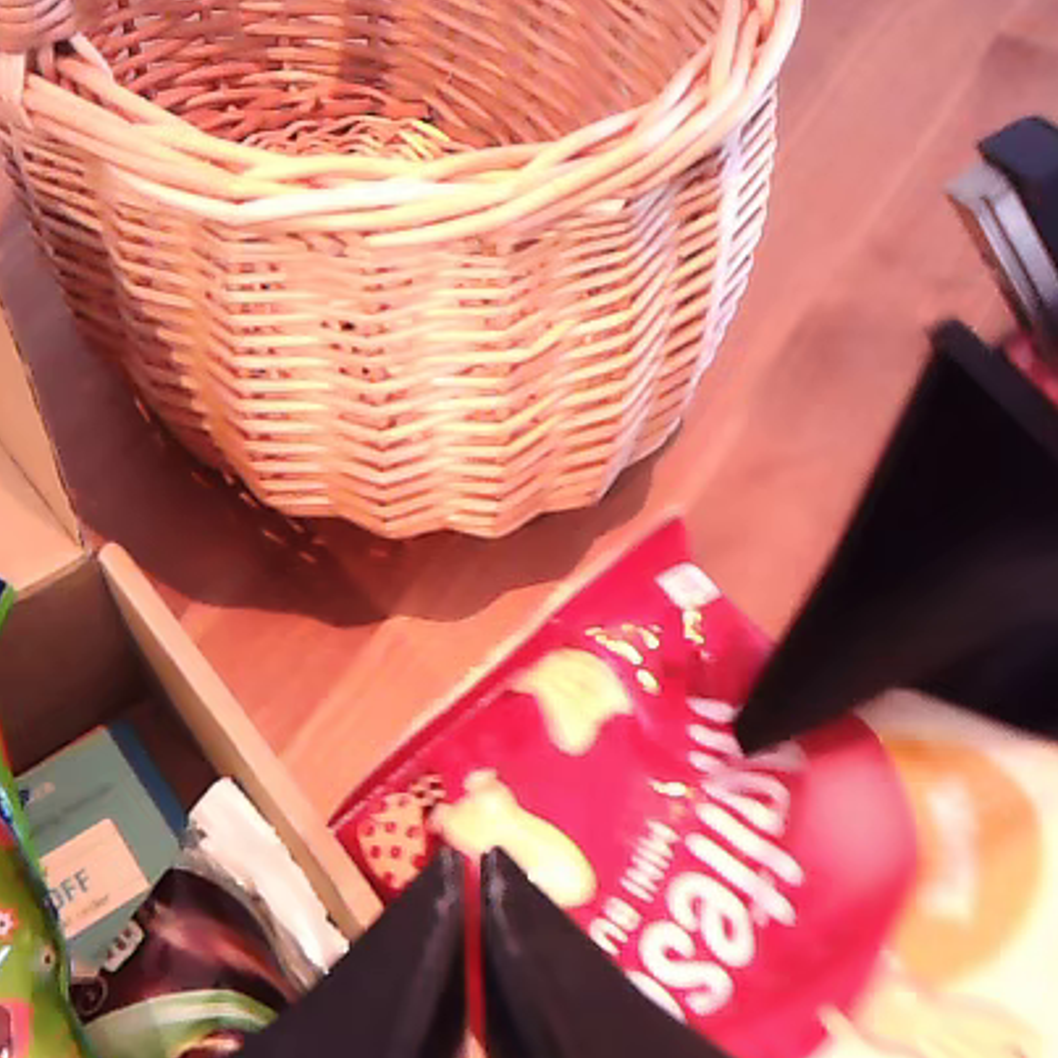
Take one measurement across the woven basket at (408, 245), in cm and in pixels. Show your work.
Real size ≈ 16.9 cm
Opposite edges: (53, 261), (749, 261)
Size in the image = 749 − 53 = 696 px
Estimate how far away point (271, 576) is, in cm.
32.9
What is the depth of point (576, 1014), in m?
0.092
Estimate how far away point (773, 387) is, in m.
0.362
